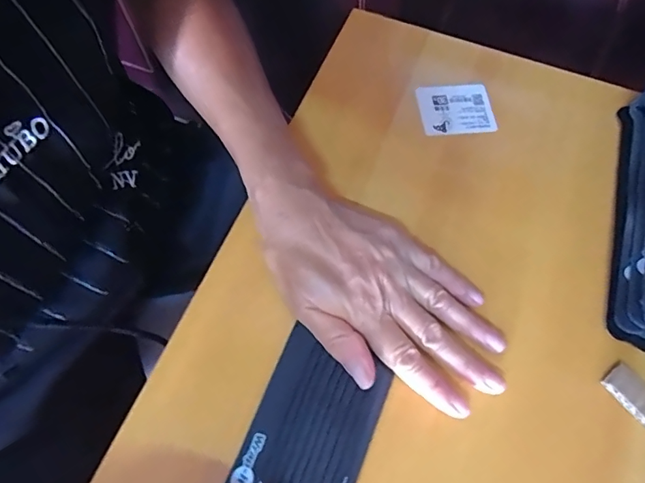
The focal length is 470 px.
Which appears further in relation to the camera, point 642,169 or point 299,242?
point 642,169

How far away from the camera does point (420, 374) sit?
0.908 feet

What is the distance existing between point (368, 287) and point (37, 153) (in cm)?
19.2

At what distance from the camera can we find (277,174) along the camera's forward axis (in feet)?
0.993

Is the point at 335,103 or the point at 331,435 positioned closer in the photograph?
the point at 331,435

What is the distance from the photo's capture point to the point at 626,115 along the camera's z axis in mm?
370

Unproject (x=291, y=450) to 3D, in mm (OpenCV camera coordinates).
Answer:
(-17, 116, 270)

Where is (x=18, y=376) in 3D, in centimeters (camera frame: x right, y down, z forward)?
(-21.4, 9.5, 35.5)

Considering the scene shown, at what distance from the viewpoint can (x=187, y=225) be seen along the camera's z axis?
464mm

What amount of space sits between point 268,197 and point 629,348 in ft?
0.812

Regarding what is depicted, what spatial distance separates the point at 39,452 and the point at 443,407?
315 mm

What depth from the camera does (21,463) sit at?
38.2 cm

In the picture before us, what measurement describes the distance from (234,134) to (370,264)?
123mm

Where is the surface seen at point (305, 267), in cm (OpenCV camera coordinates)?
(-0.9, 1.5, 28.2)

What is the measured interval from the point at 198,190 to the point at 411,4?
328 millimetres

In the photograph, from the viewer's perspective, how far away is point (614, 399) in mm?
282

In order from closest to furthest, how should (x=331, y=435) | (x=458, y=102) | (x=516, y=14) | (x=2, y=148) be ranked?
(x=2, y=148)
(x=331, y=435)
(x=458, y=102)
(x=516, y=14)

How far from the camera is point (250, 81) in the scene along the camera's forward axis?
32.8 cm

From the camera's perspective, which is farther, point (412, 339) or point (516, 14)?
point (516, 14)

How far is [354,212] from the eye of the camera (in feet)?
1.009

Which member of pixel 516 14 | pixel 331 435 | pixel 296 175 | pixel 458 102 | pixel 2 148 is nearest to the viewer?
pixel 2 148

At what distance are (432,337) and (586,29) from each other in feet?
1.579

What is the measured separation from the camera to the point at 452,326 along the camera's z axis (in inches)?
11.64
